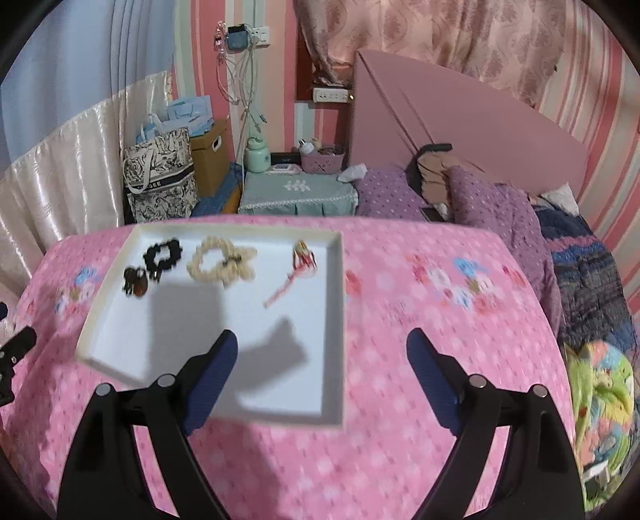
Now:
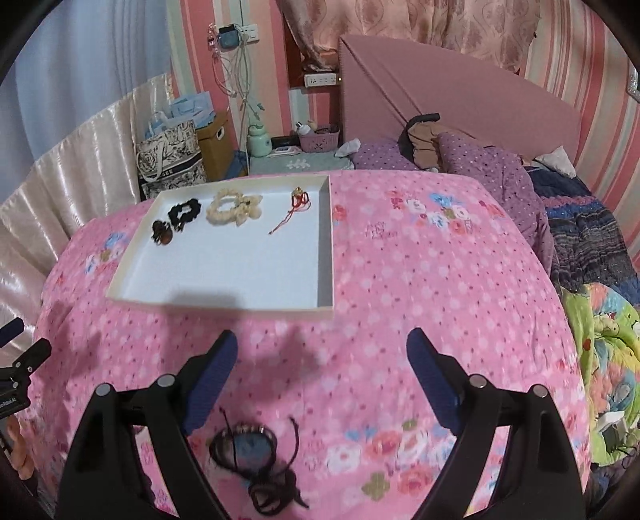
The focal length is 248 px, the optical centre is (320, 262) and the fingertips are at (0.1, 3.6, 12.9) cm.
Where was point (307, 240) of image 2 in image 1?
[311, 320]
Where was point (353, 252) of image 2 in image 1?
[366, 343]
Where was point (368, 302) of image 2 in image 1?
[380, 408]
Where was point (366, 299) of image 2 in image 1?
[378, 404]
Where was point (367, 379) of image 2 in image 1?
[373, 487]
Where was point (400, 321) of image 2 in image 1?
[413, 428]
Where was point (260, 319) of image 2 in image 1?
[252, 421]
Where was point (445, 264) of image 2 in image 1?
[467, 357]
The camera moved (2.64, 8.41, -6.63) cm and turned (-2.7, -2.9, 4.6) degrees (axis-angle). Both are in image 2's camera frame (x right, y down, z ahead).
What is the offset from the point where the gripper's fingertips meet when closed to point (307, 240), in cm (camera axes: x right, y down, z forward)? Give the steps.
Match in image 1: (311, 320)
Lens distortion: small
With the camera's turn undone = (311, 320) rotated by (2.7, 2.9, -4.6) degrees = (328, 308)
Disparity in y = 308 − 240 = 68 px
Pixels from centre = 308 − 262 = 46 px
Depth = (focal length × move down − pixels from centre × move ahead) / disparity = (248 × 8.41 − 46 × (-6.63)) / 68 = (2085.68 − (-304.98)) / 68 = 2390.66 / 68 = 35.2 cm
Right of the camera = (x − centre x) × depth / focal length = (307 − 320) × 35.2 / 248 = -1.8 cm
Down from the camera = (y − centre y) × depth / focal length = (240 − 262) × 35.2 / 248 = -3.1 cm
Offset = (right, down, depth) − fingertips = (-1.8, -3.1, 35.2) − (0.1, 3.6, 12.9) = (-1.9, -6.7, 22.3) cm
Would the fingertips close on that exact spot? no
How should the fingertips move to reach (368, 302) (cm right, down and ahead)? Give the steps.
Match in image 1: (380, 408)
Lens distortion: too large to triangulate
Depth ≈ 28.2 cm
Right of the camera ≈ 5.6 cm
Down from the camera ≈ 4.6 cm
Offset = (right, down, depth) − fingertips = (5.6, 4.6, 28.2) − (0.1, 3.6, 12.9) = (5.5, 1.0, 15.3) cm
Would the fingertips close on that exact spot? no
